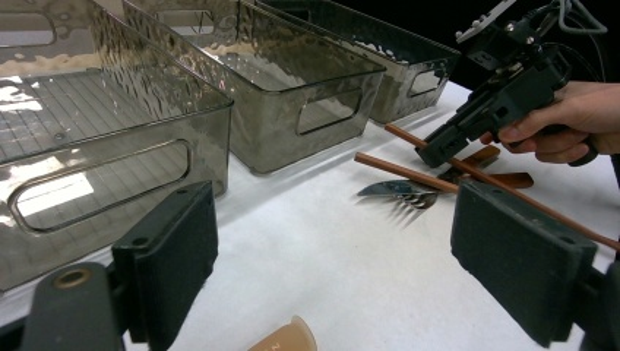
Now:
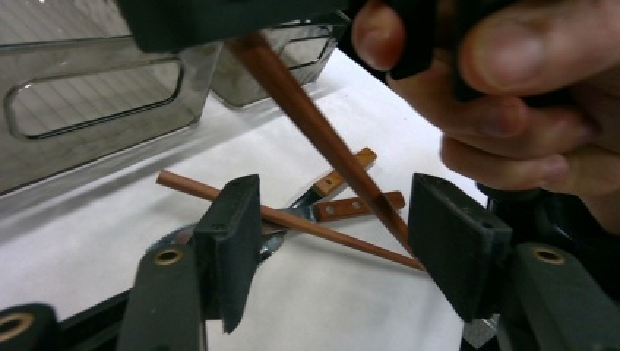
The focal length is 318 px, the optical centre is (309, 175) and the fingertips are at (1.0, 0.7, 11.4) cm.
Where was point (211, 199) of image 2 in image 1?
[391, 170]
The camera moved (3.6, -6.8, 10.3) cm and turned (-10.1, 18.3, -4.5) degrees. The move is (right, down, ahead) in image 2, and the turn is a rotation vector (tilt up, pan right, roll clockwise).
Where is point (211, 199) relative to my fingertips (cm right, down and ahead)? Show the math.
Match in image 1: (391, 170)
Lens distortion: small
Corrected for the turn = (391, 170) rotated by (10.1, -18.3, 4.5) degrees = (290, 116)
Parallax in y = 116 - 199 = -83 px
Pixels from centre = 116 - 175 = -59 px
Depth = (focal length * move down - pixels from centre * move ahead) / parallax = (318 * (-6.8) - (-59) * 10.3) / (-83) = (-2162.4 - (-607.7)) / (-83) = -1554.7 / (-83) = 18.7 cm
Right of the camera = (x - centre x) * depth / focal length = (211 - 309) * 18.7 / 318 = -5.8 cm
Down from the camera = (y - centre y) * depth / focal length = (199 - 175) * 18.7 / 318 = 1.4 cm
Offset = (right, down, depth) - fingertips = (-5.8, 1.4, 18.7) - (1.0, 0.7, 11.4) = (-6.8, 0.7, 7.3) cm
Between the fingers? no
